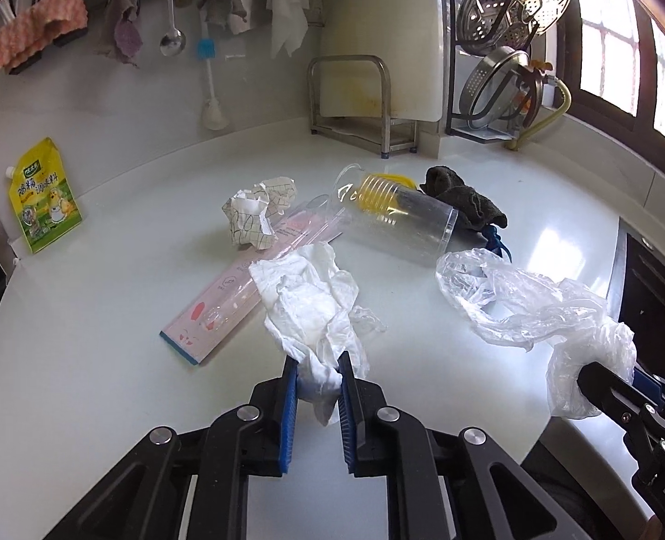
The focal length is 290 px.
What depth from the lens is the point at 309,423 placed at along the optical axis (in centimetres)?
13.4

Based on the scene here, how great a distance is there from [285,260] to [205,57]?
45.0 centimetres

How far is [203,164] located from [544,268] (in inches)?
20.99

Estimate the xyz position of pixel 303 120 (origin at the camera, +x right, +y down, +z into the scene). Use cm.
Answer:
(-5.8, -31.5, 54.0)

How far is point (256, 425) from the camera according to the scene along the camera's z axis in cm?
7.2

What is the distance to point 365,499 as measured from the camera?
102mm

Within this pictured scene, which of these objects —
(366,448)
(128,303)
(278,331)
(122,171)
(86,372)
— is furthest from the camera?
(122,171)

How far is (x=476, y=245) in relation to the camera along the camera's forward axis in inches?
9.83

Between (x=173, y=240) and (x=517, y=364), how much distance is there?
1.084 ft

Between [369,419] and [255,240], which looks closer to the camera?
[369,419]

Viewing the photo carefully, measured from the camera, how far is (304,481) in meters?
0.110

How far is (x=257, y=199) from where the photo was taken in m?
0.224

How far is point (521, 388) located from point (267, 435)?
158 millimetres

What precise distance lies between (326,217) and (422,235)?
9.8cm

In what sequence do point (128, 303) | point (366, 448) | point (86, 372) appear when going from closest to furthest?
point (366, 448), point (86, 372), point (128, 303)

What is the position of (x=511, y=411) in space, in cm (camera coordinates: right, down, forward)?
(10.9, 8.2, 13.0)

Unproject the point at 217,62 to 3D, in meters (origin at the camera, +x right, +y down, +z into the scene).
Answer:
(-0.194, -0.371, 0.374)

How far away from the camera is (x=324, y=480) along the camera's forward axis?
110 millimetres

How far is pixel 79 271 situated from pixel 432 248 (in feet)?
1.254

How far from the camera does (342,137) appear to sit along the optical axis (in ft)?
1.611

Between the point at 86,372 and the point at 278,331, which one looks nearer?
the point at 278,331

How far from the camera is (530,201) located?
0.337 metres

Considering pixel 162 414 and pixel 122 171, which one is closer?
pixel 162 414
